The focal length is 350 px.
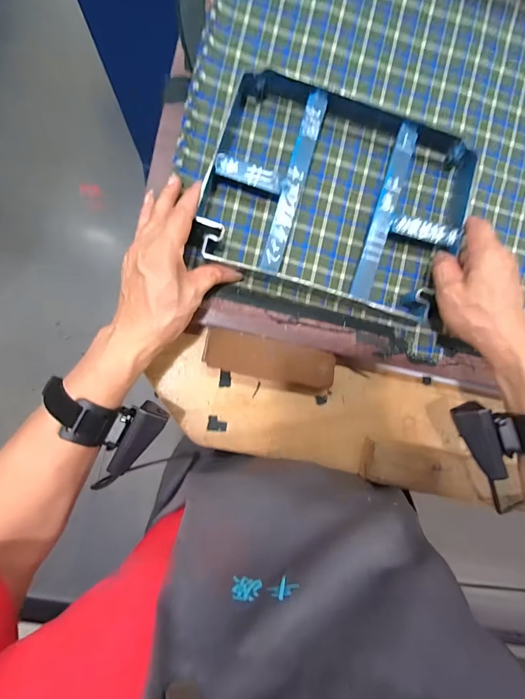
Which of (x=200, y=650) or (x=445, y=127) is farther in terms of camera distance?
(x=445, y=127)

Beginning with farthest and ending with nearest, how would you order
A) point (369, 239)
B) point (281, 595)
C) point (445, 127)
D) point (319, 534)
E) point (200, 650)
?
point (445, 127) > point (369, 239) > point (319, 534) > point (281, 595) > point (200, 650)

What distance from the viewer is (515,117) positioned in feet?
1.334

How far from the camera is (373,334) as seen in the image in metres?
0.400

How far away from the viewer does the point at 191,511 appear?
257 millimetres

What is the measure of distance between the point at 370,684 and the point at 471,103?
52.9 cm

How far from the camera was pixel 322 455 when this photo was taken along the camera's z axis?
42.3 centimetres

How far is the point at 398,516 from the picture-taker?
0.335m

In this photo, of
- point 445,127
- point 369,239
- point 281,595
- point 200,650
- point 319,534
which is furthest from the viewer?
point 445,127

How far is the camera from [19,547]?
0.272 meters

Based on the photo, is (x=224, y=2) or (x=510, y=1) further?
(x=510, y=1)

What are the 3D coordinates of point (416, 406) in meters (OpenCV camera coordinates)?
(0.191, 0.070, 0.438)

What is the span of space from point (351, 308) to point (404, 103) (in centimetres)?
23.5

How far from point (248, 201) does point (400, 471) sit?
34.2cm

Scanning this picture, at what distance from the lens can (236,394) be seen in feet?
1.359

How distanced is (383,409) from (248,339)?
0.190 metres

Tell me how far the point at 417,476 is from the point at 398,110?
1.350 feet

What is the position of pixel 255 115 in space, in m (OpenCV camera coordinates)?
(-0.008, -0.247, 0.373)

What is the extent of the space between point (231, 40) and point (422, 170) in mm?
245

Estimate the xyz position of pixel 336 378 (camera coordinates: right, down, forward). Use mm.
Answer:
(89, 35, 429)

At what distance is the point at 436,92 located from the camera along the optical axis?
395 millimetres

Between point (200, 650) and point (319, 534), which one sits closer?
point (200, 650)

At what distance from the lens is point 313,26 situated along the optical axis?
1.240ft
